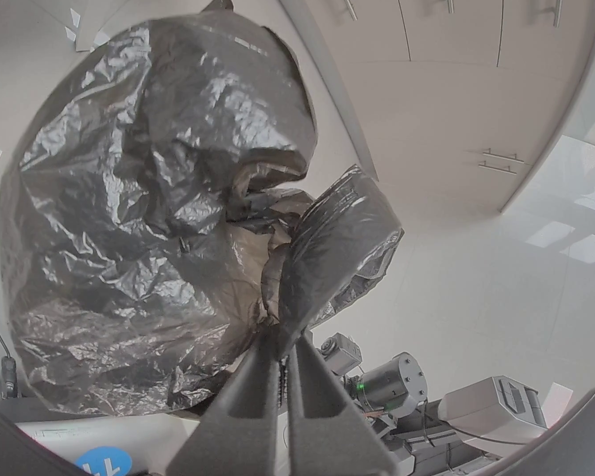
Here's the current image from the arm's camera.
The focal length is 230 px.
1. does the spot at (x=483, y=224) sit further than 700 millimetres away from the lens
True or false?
true
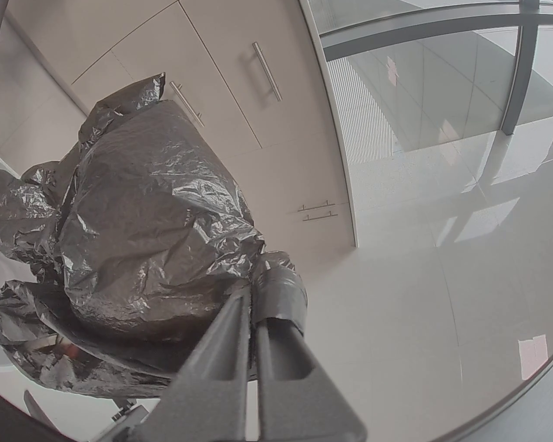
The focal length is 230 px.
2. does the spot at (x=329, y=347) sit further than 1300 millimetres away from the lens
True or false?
false
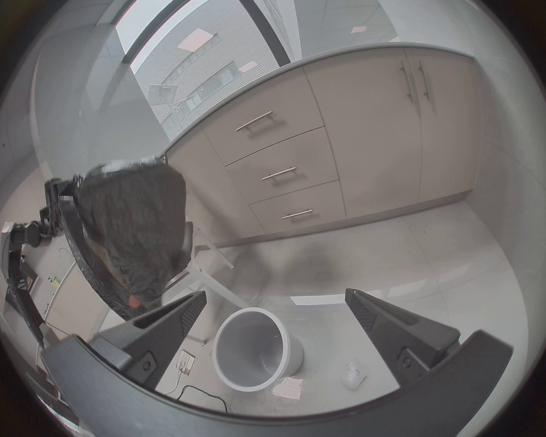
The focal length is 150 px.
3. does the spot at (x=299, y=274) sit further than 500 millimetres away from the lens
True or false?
true
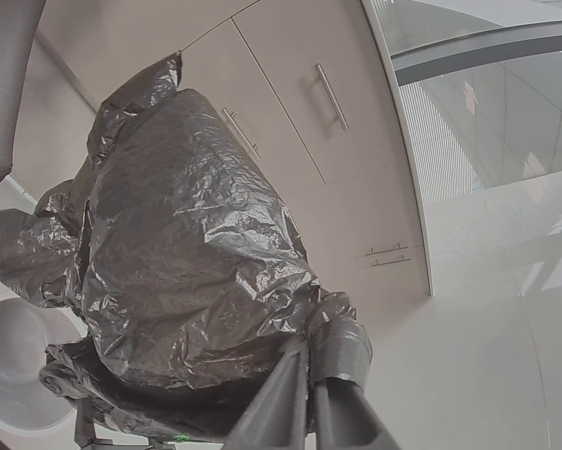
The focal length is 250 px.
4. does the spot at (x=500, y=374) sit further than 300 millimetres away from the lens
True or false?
true
